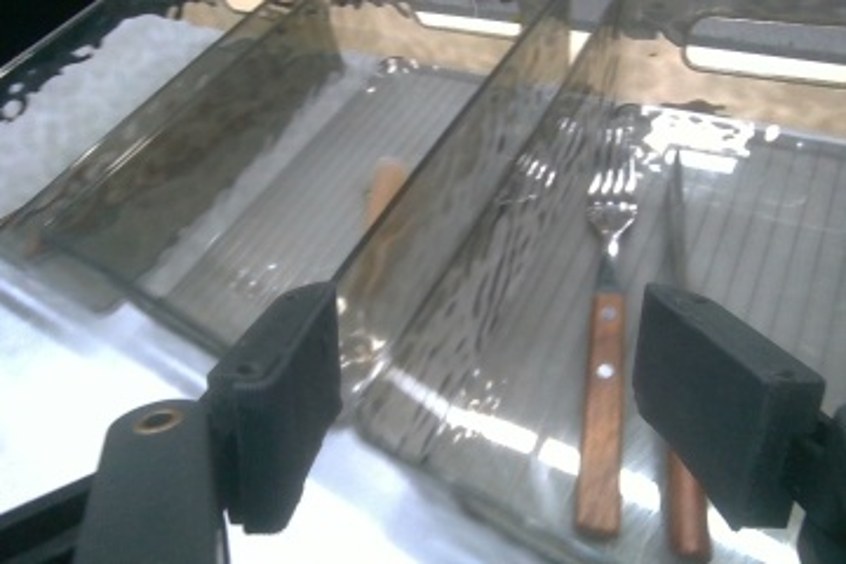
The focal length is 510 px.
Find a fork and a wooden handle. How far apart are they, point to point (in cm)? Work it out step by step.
Fork: at (612, 205), depth ≈ 27.4 cm
Wooden handle: at (598, 497), depth ≈ 19.3 cm
Offset in the image plane ≈ 12.7 cm
Depth offset = 27.4 − 19.3 = 8.1 cm
Straight-line distance = √(offset in the image plane² + depth offset²) = √(12.7² + 8.1²) = 15.1 cm
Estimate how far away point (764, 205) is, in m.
0.257
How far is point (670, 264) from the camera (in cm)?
24.8
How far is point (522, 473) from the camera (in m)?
0.207
